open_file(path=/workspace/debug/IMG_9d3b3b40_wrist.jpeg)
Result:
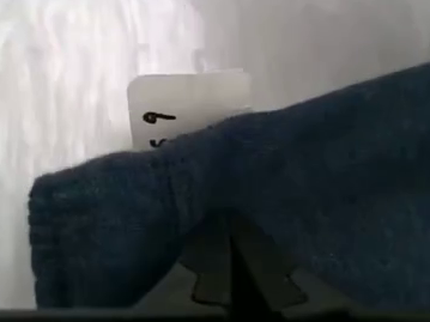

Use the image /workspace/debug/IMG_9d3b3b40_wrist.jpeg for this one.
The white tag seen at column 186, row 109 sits 14 centimetres from the camera.
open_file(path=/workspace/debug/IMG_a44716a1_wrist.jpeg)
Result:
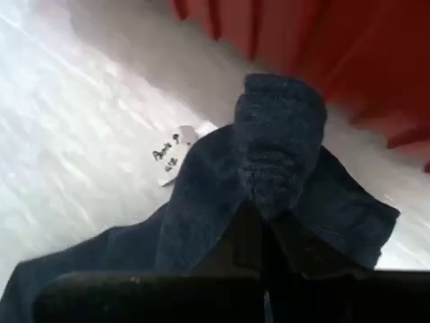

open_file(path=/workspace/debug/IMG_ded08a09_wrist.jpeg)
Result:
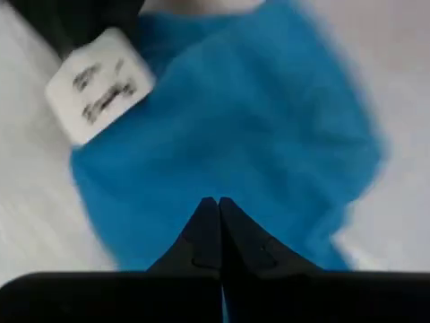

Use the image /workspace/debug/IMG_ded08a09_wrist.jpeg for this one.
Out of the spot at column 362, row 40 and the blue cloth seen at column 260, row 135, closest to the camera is the blue cloth seen at column 260, row 135.
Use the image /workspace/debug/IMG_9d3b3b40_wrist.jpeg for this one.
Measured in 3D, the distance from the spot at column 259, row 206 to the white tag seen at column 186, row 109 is 5 centimetres.
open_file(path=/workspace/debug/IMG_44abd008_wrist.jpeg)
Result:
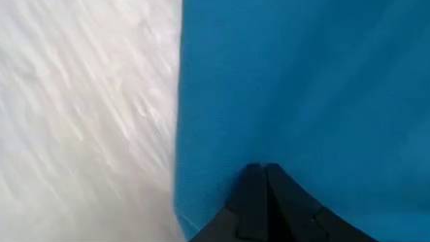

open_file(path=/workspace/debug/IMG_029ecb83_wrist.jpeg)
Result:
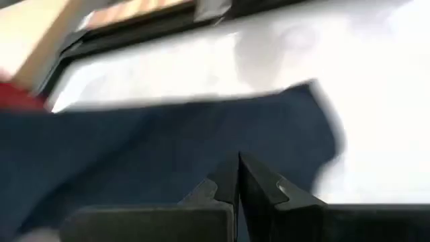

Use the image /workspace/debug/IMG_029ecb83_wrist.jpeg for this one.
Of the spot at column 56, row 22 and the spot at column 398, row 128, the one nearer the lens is the spot at column 398, row 128.
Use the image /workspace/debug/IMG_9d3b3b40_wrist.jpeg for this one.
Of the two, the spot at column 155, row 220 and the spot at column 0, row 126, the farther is the spot at column 0, row 126.
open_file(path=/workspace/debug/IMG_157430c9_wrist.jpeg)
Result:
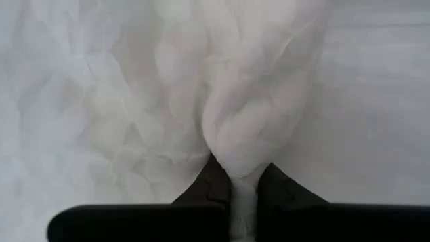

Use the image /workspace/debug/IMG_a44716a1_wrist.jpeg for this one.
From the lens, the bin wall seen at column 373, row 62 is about 15 centimetres away.
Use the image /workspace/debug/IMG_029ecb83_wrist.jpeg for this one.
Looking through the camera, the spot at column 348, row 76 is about 22 centimetres away.
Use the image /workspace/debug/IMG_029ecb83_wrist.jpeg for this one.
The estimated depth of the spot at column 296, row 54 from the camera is 26 centimetres.
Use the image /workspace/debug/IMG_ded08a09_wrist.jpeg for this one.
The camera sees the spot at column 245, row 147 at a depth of 18 centimetres.
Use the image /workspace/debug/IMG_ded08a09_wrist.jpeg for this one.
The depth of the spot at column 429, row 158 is 21 centimetres.
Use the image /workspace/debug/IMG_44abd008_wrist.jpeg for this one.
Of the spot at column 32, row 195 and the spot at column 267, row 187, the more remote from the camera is the spot at column 32, row 195.
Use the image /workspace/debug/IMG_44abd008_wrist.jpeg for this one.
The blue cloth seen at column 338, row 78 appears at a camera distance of 12 centimetres.
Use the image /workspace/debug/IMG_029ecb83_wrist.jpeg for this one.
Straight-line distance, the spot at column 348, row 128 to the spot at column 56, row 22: 63 centimetres.
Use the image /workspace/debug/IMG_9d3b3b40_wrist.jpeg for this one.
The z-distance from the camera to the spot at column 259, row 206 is 12 centimetres.
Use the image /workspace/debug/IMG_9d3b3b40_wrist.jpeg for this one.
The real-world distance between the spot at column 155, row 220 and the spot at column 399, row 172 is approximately 8 centimetres.
